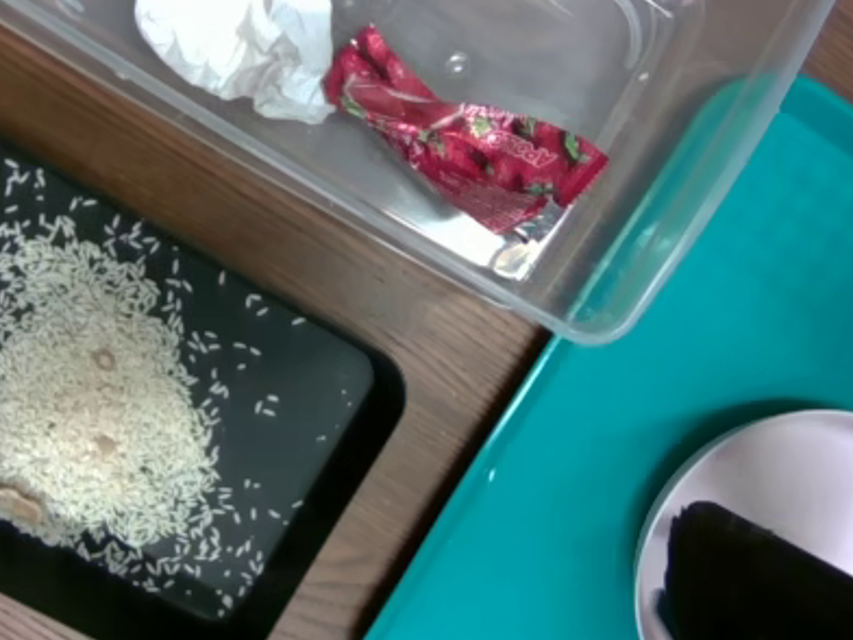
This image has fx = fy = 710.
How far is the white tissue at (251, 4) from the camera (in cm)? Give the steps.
True size ≈ 8.4 cm
Opposite edges: (135, 7), (329, 3)
Size in pixels = √((329 - 135)² + (7 - 3)²) = 194 px
Distance from the camera = focal length · true size / size in pixels = 710 · 8.4 / 194 = 30.7 cm
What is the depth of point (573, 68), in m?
0.35
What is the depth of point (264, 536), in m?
0.37
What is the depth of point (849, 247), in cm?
37.3
